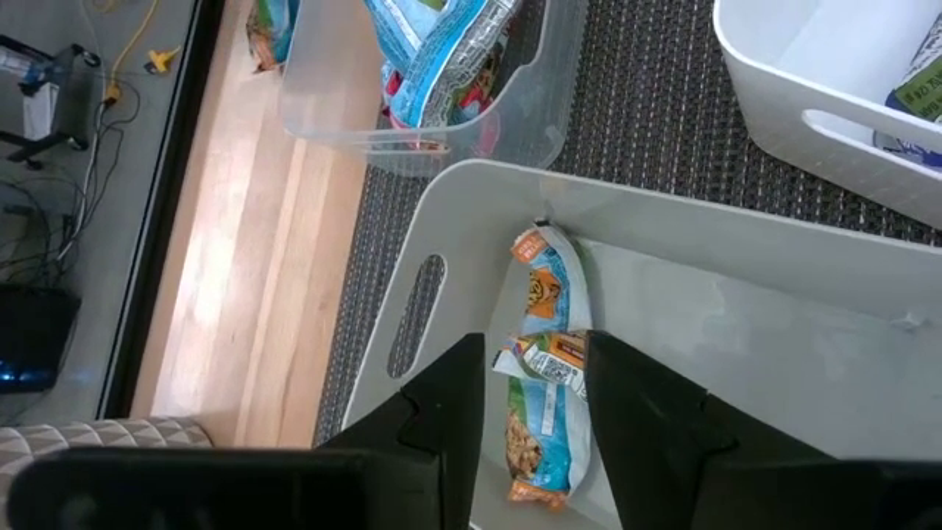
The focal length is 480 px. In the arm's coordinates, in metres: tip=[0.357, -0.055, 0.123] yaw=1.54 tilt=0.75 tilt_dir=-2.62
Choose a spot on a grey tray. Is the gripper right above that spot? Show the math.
Grey tray: pixel (692, 318)
Spot straight below the gripper: (622, 375)
Error right in the image ≈ 0.034 m
Error up in the image ≈ 0.025 m
Image right, in the arm's axes = (cos(yaw), sin(yaw)) = (cos(1.54), sin(1.54)) = (0.031, 1.000)
Image up, in the arm's axes = (-sin(yaw), cos(yaw)) = (-1.000, 0.031)
Move = error right * image right + error up * image up = 0.034 * (0.031, 1.000) + 0.025 * (-1.000, 0.031) = (-0.024, 0.035) m
Target = tip + move = (0.357, -0.055) + (-0.024, 0.035) = (0.333, -0.020) m
Distance to move = sqrt((-0.024)^2 + 0.035^2) = 0.042 m
Lined up (within 0.02 m)? 0.042 >= 0.02, so no
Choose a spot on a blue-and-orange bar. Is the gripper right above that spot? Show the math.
Blue-and-orange bar: pixel (548, 367)
Spot straight below the gripper: (622, 375)
Error right in the image ≈ -0.021 m
Error up in the image ≈ 0.002 m
Image right, in the arm's axes = (cos(yaw), sin(yaw)) = (cos(1.54), sin(1.54)) = (0.031, 1.000)
Image up, in the arm's axes = (-sin(yaw), cos(yaw)) = (-1.000, 0.031)
Move = error right * image right + error up * image up = -0.021 * (0.031, 1.000) + 0.002 * (-1.000, 0.031) = (-0.003, -0.021) m
Target = tip + move = (0.357, -0.055) + (-0.003, -0.021) = (0.354, -0.076) m
Distance to move = sqrt((-0.003)^2 + (-0.021)^2) = 0.021 m
Lined up (within 0.02 m)? 0.021 >= 0.02, so no
